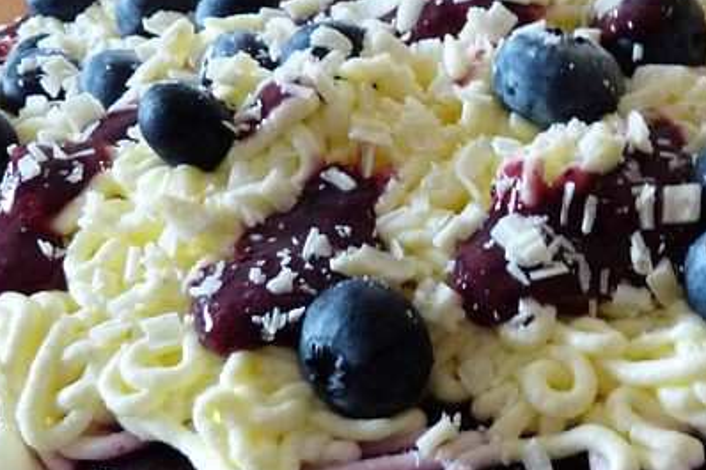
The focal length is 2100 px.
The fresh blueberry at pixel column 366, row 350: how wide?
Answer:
1.5 cm.
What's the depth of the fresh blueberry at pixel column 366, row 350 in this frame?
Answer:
24.5 cm.
